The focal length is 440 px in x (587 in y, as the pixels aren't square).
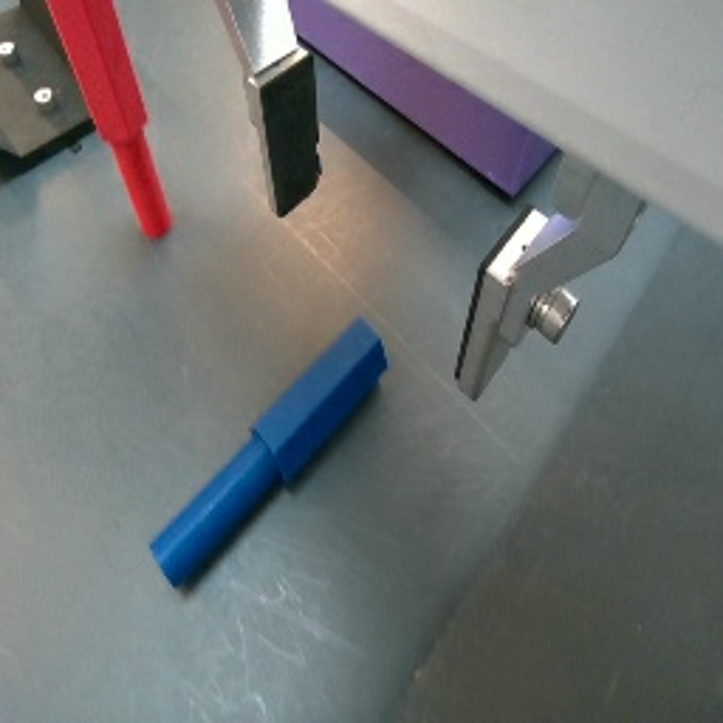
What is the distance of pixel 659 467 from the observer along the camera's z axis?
139 millimetres

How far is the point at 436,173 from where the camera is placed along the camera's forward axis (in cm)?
25.0

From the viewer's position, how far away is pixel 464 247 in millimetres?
227

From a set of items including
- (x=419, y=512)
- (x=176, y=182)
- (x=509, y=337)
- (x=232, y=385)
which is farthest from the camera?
(x=176, y=182)

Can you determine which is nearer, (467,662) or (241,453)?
(467,662)

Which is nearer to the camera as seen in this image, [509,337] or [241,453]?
[509,337]

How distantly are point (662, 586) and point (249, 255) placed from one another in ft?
0.621

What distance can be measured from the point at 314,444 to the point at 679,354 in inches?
5.58

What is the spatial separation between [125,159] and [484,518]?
18.9cm

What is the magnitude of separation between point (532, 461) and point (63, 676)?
17.7cm

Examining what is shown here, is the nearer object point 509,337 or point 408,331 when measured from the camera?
point 509,337

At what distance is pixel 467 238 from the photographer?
23.0cm

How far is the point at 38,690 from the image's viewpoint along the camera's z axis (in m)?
0.140

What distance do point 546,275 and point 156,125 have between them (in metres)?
0.246

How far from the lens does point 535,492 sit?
0.162 metres

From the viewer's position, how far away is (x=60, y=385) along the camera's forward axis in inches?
7.34

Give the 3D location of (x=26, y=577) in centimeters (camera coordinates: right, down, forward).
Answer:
(-11.5, 5.7, 15.4)

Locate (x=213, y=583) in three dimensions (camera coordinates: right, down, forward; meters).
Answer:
(-0.050, 0.059, 0.155)

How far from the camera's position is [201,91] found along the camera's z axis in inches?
10.87

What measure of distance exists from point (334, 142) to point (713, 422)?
0.206 meters

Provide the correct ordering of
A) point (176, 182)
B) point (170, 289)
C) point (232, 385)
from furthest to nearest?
point (176, 182) > point (170, 289) > point (232, 385)

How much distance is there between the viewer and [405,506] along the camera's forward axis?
6.67 inches

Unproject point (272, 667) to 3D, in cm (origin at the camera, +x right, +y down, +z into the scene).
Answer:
(-2.7, 7.6, 14.5)
